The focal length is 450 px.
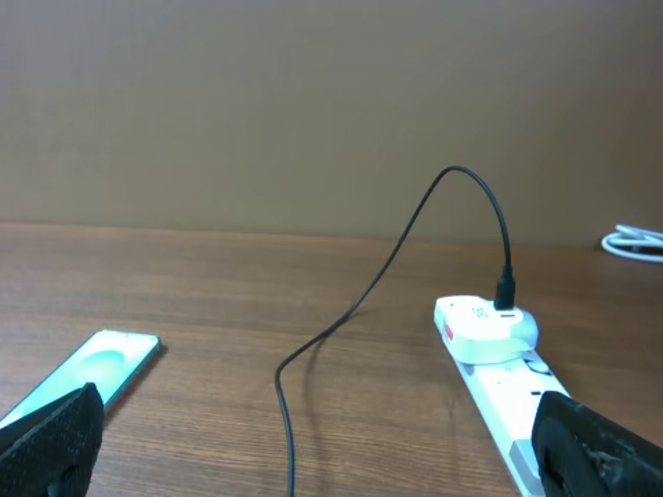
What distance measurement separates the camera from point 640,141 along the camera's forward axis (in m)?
0.57

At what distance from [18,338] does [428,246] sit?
48.6cm

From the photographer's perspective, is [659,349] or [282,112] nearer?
[659,349]

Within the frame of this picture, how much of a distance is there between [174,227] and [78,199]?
6.04 inches

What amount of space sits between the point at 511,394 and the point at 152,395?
0.28 metres

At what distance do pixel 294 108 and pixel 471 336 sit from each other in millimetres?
377

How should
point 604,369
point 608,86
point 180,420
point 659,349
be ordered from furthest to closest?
point 608,86
point 659,349
point 604,369
point 180,420

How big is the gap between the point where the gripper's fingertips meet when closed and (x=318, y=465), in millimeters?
232

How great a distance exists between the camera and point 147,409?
13.42 inches

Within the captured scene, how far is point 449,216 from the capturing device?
630 mm

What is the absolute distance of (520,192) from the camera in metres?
0.61

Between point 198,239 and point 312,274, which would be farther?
point 198,239

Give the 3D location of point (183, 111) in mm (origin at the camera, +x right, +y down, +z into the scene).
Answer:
(-200, -185, 596)

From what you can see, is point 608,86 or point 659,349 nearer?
point 659,349

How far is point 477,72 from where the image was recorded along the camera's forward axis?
54.8 centimetres

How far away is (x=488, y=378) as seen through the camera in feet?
1.13

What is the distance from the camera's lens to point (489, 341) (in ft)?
1.14

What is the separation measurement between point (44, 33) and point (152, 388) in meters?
0.50

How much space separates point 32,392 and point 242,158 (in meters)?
0.38

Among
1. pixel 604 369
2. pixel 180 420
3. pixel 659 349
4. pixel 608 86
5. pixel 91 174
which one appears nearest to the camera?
pixel 180 420

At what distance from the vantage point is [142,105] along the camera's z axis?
598mm

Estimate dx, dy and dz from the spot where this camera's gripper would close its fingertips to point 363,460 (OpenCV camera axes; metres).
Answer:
(0.025, 0.109, 0.209)

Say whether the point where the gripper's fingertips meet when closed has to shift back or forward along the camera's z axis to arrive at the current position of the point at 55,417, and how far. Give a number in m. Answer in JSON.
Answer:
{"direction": "back", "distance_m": 0.018}

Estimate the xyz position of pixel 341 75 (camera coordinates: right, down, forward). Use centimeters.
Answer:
(1.3, -21.8, 56.1)

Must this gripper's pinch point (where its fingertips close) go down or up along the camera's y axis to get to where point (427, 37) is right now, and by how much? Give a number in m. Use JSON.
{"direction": "up", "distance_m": 0.286}

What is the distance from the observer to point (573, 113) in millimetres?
560

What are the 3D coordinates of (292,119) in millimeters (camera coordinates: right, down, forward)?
(-52, -171, 590)
